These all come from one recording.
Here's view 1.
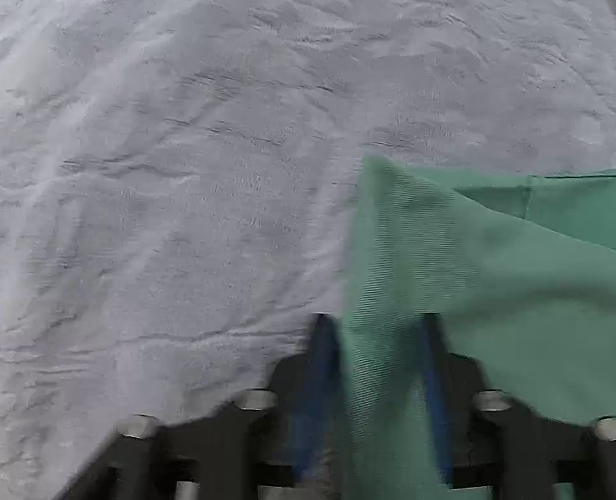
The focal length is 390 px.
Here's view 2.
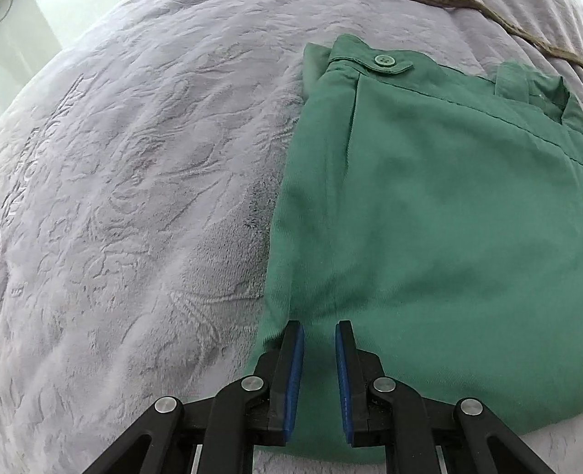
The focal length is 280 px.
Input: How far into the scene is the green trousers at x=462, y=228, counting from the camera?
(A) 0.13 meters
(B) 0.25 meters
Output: A
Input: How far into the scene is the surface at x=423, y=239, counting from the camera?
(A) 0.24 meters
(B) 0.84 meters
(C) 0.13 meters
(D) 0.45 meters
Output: C
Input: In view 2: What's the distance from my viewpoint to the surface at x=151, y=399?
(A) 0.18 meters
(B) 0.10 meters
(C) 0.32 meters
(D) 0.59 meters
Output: B
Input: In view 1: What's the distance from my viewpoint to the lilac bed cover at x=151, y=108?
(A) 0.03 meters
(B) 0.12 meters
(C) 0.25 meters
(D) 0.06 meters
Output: B
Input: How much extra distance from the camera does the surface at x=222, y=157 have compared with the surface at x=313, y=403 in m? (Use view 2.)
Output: 0.05 meters
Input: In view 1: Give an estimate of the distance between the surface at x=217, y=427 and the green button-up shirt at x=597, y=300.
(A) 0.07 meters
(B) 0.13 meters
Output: B
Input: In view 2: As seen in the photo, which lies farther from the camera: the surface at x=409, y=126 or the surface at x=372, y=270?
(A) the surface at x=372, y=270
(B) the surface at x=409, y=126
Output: B
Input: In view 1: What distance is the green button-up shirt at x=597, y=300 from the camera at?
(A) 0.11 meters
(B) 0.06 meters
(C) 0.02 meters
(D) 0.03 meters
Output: A
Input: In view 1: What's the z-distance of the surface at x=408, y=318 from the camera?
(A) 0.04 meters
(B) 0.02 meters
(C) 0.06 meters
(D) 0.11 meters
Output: D
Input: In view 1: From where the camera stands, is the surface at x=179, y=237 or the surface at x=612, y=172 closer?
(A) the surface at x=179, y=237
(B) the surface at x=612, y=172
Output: A
